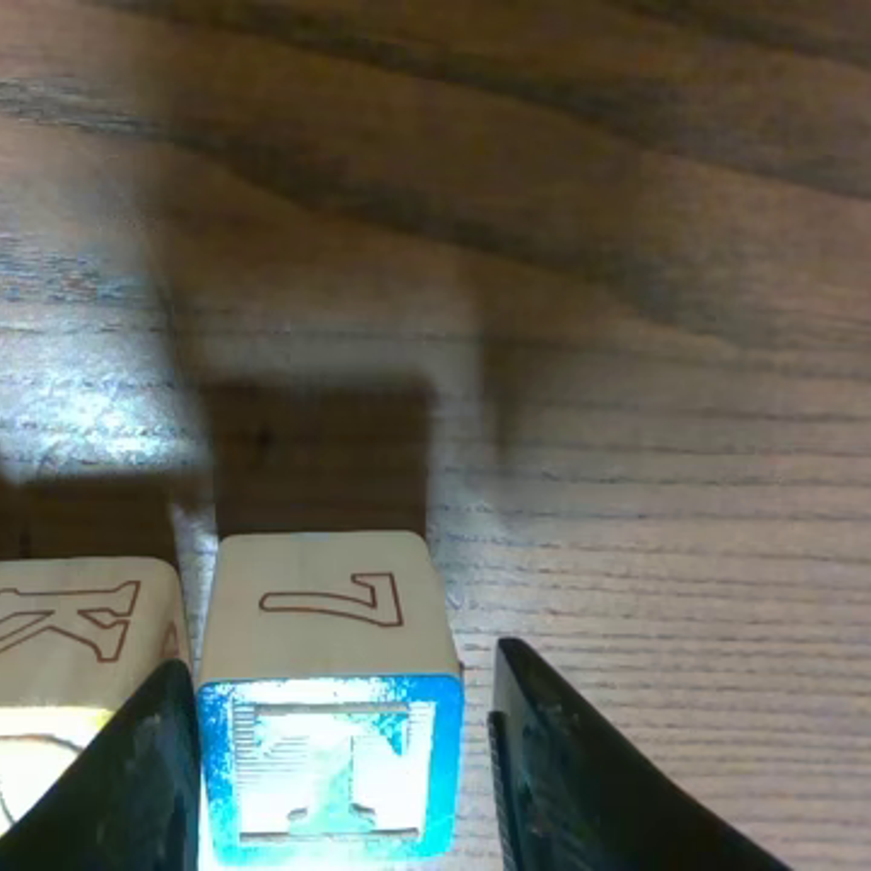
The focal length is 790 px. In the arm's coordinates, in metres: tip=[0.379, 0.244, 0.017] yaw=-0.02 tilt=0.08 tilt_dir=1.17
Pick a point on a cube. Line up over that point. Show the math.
Cube: at (332, 681)
Going straight down, the gripper lands at: (319, 719)
Gap right in the image: about 0.001 m
Gap up in the image: about 0.011 m
Image right, in the arm's axes = (cos(yaw), sin(yaw)) = (cos(-0.02), sin(-0.02)) = (1.000, -0.020)
Image up, in the arm's axes = (-sin(yaw), cos(yaw)) = (0.020, 1.000)
Move = gap right * image right + gap up * image up = 0.001 * (1.000, -0.020) + 0.011 * (0.020, 1.000) = (0.001, 0.011) m
Goal = tip + move = (0.379, 0.244) + (0.001, 0.011) = (0.380, 0.255) m
Distance to move = sqrt(0.001^2 + 0.011^2) = 0.011 m
Lined up before moving (within 0.02 m)? 0.011 < 0.02, so yes
